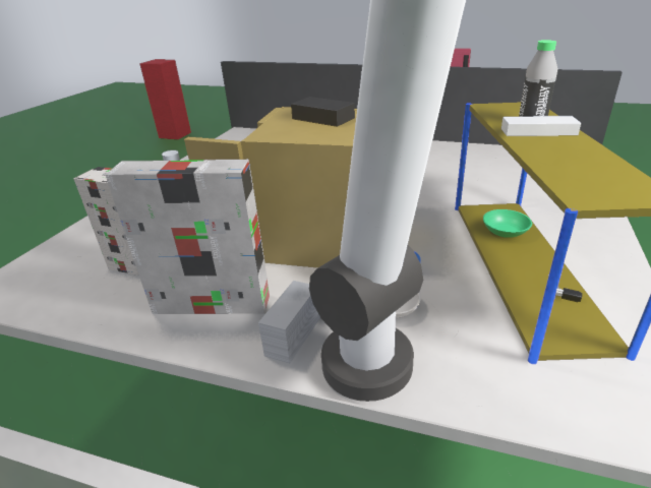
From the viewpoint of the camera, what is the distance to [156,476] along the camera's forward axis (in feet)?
1.103

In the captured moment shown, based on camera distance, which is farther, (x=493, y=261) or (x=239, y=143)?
(x=493, y=261)

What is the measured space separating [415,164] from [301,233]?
1.532 feet

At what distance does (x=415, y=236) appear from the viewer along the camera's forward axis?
40.23 inches

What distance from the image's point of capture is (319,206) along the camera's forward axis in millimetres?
858

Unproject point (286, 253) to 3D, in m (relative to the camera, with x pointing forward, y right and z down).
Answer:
(0.937, -0.080, 0.020)

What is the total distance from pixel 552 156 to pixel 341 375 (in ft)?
1.572

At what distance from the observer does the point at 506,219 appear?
40.05 inches

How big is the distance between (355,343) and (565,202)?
13.18 inches

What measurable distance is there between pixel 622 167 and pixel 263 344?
0.611 metres

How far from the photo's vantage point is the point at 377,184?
18.52 inches

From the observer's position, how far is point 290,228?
901mm

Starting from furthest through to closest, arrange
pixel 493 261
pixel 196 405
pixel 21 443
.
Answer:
pixel 196 405 > pixel 493 261 > pixel 21 443

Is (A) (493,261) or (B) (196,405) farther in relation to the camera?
(B) (196,405)

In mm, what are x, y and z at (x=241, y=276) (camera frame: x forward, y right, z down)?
(779, -143, 55)

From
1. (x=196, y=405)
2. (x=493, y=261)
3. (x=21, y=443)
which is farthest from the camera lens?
(x=196, y=405)

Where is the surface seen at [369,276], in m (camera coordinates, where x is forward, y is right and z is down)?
(0.551, 0.055, 0.040)

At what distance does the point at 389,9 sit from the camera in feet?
1.225

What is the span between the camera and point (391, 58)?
0.393 meters

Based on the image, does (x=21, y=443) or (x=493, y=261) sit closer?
(x=21, y=443)

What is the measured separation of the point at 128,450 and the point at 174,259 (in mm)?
940

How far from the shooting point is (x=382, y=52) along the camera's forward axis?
1.295ft

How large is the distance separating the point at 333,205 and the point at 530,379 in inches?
17.55
